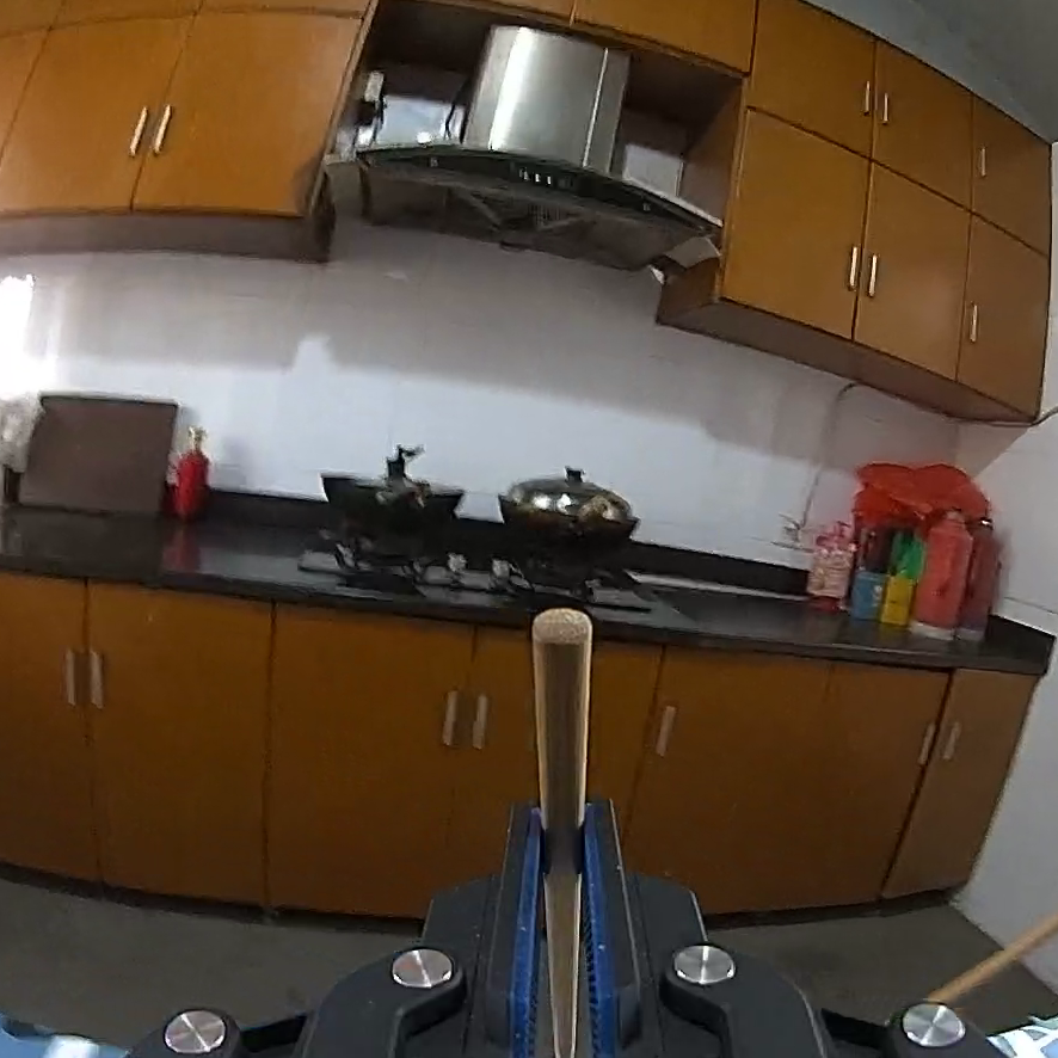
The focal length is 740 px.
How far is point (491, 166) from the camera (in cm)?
125.2
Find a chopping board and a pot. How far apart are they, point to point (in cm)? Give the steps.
Chopping board: pixel (97, 451), depth ≈ 153.0 cm
Pot: pixel (567, 510), depth ≈ 154.1 cm
Offset across the image ≈ 118.3 cm
Depth offset = 154.1 - 153.0 = 1.1 cm
Straight-line distance = √(offset across the image² + depth offset²) = √(118.3² + 1.1²) = 118.3 cm
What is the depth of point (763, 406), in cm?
197.3
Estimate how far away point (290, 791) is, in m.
1.352
